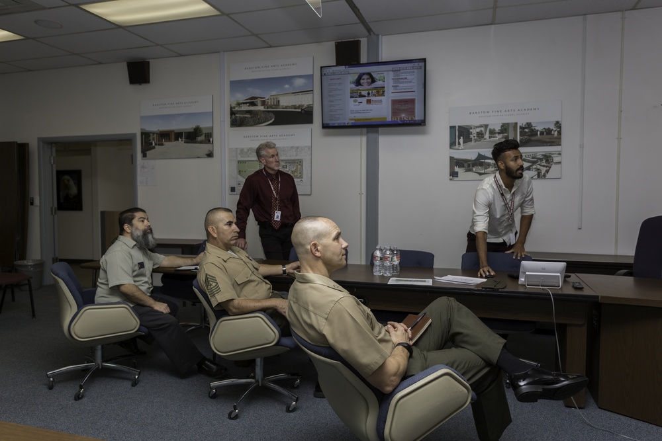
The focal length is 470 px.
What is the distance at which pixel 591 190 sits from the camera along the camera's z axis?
4.74 meters

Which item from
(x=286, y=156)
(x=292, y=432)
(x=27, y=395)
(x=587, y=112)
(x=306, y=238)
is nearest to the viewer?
(x=306, y=238)

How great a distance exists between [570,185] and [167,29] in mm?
4518

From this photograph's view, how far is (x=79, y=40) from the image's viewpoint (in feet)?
17.7

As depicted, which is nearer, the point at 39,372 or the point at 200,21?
the point at 39,372

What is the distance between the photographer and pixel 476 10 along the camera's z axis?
15.0ft

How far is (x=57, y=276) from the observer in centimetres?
308

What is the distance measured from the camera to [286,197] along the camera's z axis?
498cm

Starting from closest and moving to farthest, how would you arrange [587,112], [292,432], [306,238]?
[306,238], [292,432], [587,112]

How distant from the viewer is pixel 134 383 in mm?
3285

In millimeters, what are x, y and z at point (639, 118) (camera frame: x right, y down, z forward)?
(2973, -990, 4566)

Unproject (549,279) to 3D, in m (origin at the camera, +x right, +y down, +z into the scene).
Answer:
(1.33, 0.36, 2.88)

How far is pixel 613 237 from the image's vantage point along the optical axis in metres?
4.70

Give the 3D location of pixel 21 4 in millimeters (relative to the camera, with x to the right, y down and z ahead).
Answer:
(-2860, -2001, 4375)

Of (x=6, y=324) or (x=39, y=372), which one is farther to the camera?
(x=6, y=324)

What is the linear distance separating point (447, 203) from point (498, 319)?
224 cm

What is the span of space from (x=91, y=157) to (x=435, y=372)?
864cm

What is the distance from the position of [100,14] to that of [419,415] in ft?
15.9

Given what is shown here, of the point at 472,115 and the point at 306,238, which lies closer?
the point at 306,238

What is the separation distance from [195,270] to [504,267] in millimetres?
2377

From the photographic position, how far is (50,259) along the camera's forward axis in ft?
22.6

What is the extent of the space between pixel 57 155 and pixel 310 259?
8.72 m

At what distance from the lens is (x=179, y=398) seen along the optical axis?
3080 millimetres
